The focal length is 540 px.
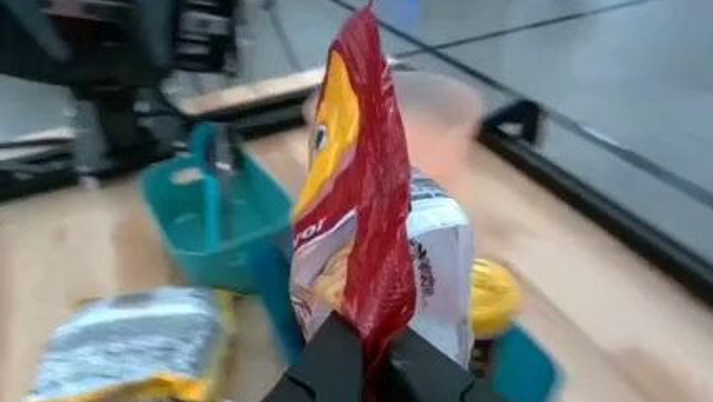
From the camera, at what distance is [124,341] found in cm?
33.4

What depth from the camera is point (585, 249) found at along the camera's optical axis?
46.0 cm

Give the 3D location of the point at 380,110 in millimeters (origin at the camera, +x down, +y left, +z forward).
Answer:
(-18, -5, 112)

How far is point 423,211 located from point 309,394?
61 millimetres

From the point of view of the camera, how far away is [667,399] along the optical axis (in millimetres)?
338

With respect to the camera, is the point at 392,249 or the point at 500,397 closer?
the point at 500,397

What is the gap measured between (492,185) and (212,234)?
0.903ft

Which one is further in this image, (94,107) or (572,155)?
(572,155)

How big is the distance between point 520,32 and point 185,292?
12.384 feet

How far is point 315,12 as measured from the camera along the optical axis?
4.260 m

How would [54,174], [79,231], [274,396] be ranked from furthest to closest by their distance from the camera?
[54,174]
[79,231]
[274,396]

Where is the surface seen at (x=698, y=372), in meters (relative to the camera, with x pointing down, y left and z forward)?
(0.110, -0.219, 0.354)

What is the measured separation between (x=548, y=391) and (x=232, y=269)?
23.3 cm

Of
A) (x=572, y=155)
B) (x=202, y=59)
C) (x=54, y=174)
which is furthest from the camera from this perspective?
(x=572, y=155)

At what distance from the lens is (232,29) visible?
31.2cm

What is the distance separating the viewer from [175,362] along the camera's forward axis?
0.323m

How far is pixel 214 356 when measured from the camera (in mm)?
341

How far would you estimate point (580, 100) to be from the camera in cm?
283.8

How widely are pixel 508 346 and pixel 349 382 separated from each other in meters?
0.253

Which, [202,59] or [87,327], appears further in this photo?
[87,327]

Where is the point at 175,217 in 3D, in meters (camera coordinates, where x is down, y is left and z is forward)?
(0.016, 0.173, 0.508)

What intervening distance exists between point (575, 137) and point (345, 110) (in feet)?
8.626

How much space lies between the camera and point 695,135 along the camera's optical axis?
2.467 meters
